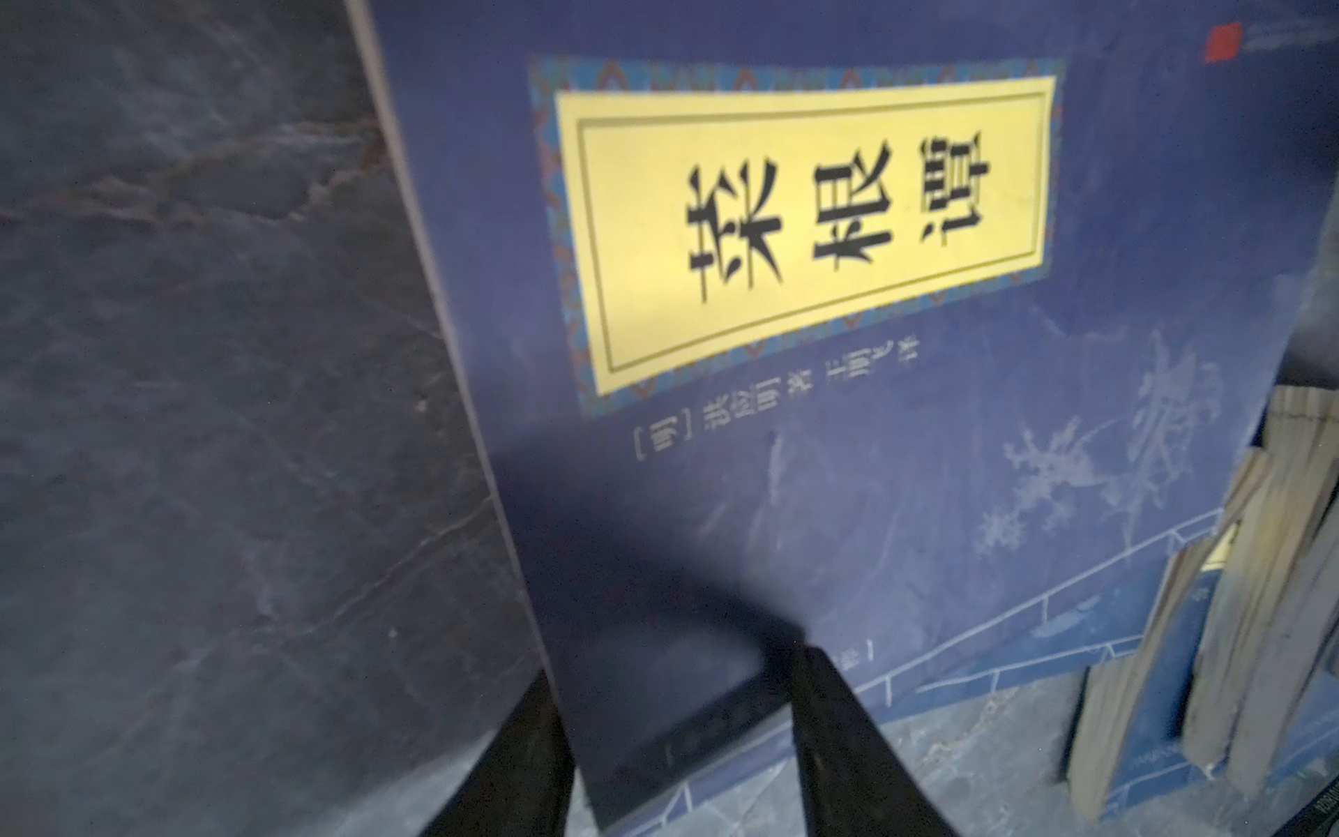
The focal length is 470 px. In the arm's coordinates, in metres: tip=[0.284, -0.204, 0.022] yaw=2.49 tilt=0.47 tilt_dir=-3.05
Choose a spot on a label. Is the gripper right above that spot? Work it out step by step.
Label: at (764, 213)
Spot straight below the gripper: (674, 684)
Gap right in the picture ≈ 0.007 m
Gap up in the picture ≈ 0.080 m
Picture right, in the arm's axes = (cos(yaw), sin(yaw)) = (cos(2.49), sin(2.49)) = (-0.795, 0.606)
Picture up, in the arm's axes = (-sin(yaw), cos(yaw)) = (-0.606, -0.795)
Move = gap right × picture right + gap up × picture up = 0.007 × (-0.795, 0.606) + 0.080 × (-0.606, -0.795) = (-0.054, -0.059) m
Goal = tip + move = (0.284, -0.204) + (-0.054, -0.059) = (0.230, -0.263) m
Length of the move = √((-0.054)² + (-0.059)²) = 0.080 m
Lined up (within 0.02 m)? 0.080 ≥ 0.02, so no
